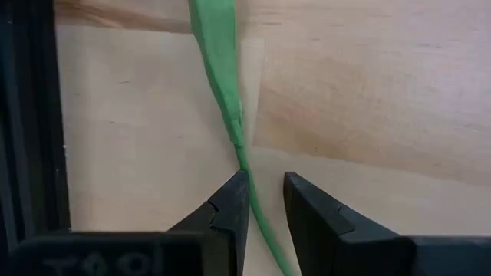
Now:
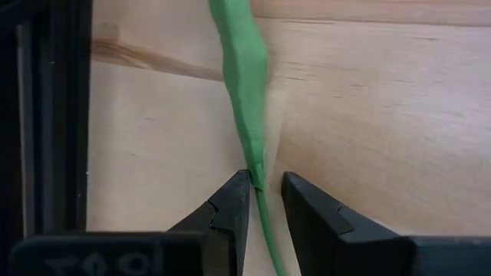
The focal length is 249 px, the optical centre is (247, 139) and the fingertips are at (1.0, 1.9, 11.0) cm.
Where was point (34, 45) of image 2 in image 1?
out of view
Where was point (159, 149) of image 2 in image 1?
[137, 114]
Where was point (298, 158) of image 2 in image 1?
[280, 108]
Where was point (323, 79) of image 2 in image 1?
[302, 21]
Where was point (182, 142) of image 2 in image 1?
[159, 105]
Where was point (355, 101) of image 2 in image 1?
[337, 42]
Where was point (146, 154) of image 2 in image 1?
[123, 121]
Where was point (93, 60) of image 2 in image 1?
[59, 23]
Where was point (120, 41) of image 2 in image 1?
[84, 0]
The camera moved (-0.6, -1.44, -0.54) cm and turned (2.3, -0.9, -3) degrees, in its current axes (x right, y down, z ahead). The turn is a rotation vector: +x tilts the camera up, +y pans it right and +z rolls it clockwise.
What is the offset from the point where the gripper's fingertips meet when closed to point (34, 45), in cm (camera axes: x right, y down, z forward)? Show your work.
Match in image 1: out of view, so can't triangulate
Estimated depth ≈ 10.9 cm
Right of the camera = (x - centre x) · depth / focal length = (34 - 247) · 10.9 / 249 = -9.3 cm
Down from the camera = (y - centre y) · depth / focal length = (45 - 139) · 10.9 / 249 = -4.1 cm
Offset = (right, down, depth) - fingertips = (-9.3, -4.1, 10.9) - (1.0, 1.9, 11.0) = (-10.3, -6.0, -0.1) cm
Between the fingers? no
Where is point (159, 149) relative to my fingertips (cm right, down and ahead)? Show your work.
Match in image 1: (137, 114)
Lens distortion: small
With the camera's turn undone = (137, 114) rotated by (-2.3, 0.9, 3) degrees = (143, 119)
Disparity in y = 119 - 149 = -30 px
Pixels from centre = 119 - 139 = -20 px
Depth = (focal length · move down - pixels from centre · move ahead) / disparity = (249 · (-1.44) - (-20) · (-0.54)) / (-30) = (-358.56 - 10.8) / (-30) = -369.36 / (-30) = 12.3 cm
Right of the camera = (x - centre x) · depth / focal length = (159 - 247) · 12.3 / 249 = -4.3 cm
Down from the camera = (y - centre y) · depth / focal length = (149 - 139) · 12.3 / 249 = 0.5 cm
Offset = (right, down, depth) - fingertips = (-4.3, 0.5, 12.3) - (1.0, 1.9, 11.0) = (-5.3, -1.4, 1.3) cm
Between the fingers? no
